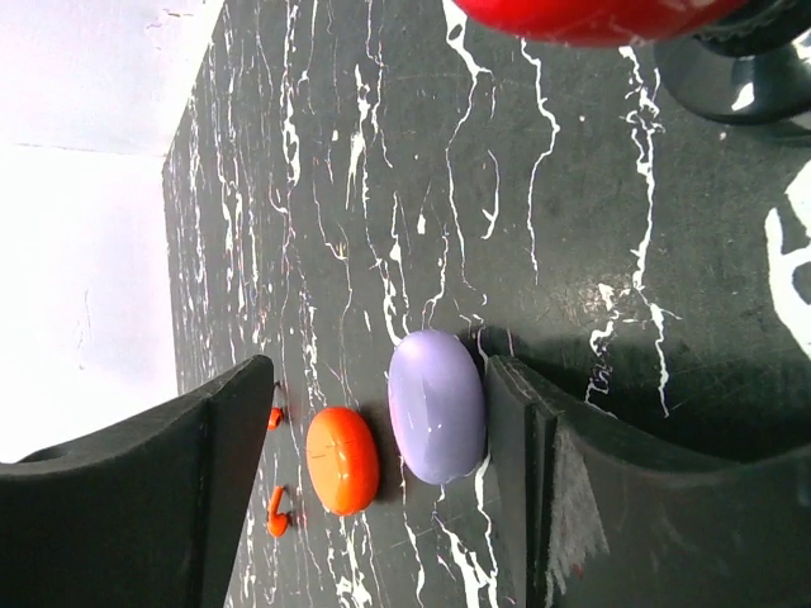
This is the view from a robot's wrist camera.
Q: How far apart sideways are the gripper tips and the pale purple round charging case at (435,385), and in what direction (cm)?
A: 1.7 centimetres to the right, approximately.
